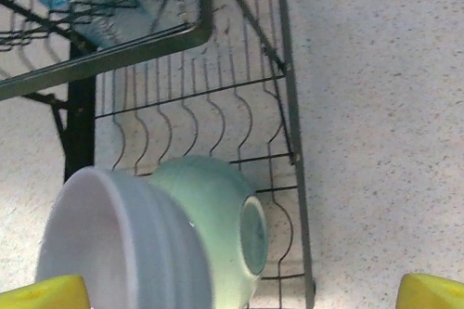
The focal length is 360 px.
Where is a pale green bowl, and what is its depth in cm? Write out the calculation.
Position in the image: (221, 224)
Edge pixels: (188, 155), (252, 294)
Size in the image = √((252 − 188)² + (294 − 155)²) = 153 px
True size ≈ 13.0 cm
Distance from the camera = focal length × true size ÷ size in the image = 360 × 13.0 ÷ 153 = 30.6 cm
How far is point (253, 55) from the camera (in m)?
0.45
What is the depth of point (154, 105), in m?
0.48
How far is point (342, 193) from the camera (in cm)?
38.7
